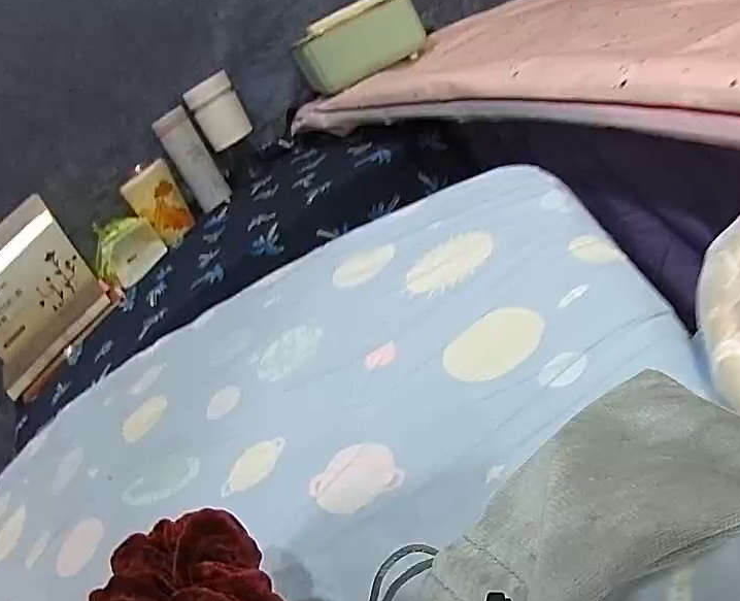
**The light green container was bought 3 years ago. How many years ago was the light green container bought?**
It was bought 3 years ago.

**What depth does the camera see the green case @ <359, 37> at?**
The green case @ <359, 37> sits about 94.7 cm away.

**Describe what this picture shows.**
It shows a tilted view of a light blue surface with a planet pattern, with a dark red velvety item and a grey fabric item in front and several small containers lined up behind on a dark patterned cloth.

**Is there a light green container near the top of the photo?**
Yes, there is a light green container near the top.

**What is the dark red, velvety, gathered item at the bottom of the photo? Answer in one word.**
Scrunchie

